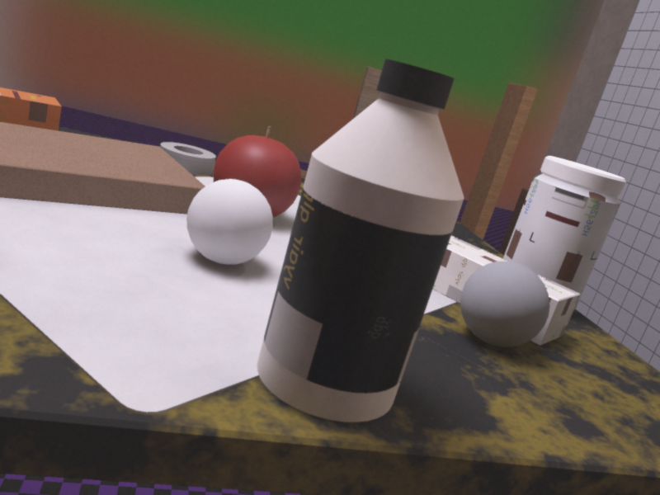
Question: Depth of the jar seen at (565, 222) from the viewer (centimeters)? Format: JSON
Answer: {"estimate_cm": 47}

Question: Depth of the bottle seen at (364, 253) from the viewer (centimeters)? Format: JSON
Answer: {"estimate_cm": 23}

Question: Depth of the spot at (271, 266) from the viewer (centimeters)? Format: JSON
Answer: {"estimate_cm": 41}

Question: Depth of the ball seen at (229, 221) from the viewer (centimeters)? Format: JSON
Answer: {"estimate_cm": 36}

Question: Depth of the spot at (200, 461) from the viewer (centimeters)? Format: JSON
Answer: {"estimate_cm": 23}

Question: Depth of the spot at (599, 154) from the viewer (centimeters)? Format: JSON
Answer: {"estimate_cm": 78}

